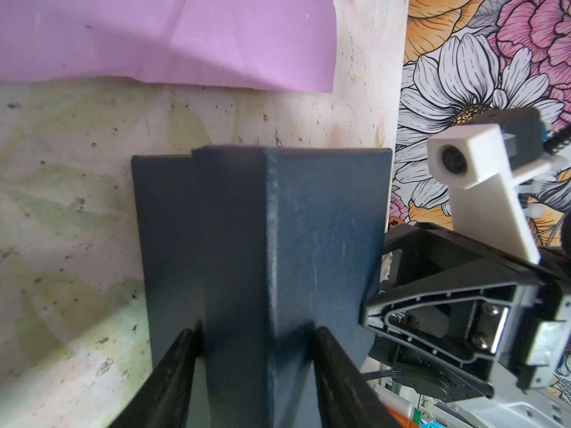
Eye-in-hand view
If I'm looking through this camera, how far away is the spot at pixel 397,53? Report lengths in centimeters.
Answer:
The spot at pixel 397,53 sits about 43.9 cm away.
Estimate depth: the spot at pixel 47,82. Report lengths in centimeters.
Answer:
That's 6.9 cm.
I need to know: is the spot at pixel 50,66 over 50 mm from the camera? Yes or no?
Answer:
Yes
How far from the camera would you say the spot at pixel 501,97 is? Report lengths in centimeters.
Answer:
The depth is 49.0 cm.
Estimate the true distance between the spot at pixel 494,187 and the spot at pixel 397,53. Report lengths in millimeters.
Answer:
The distance is about 378 mm.
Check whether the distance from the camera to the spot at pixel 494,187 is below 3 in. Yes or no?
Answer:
No
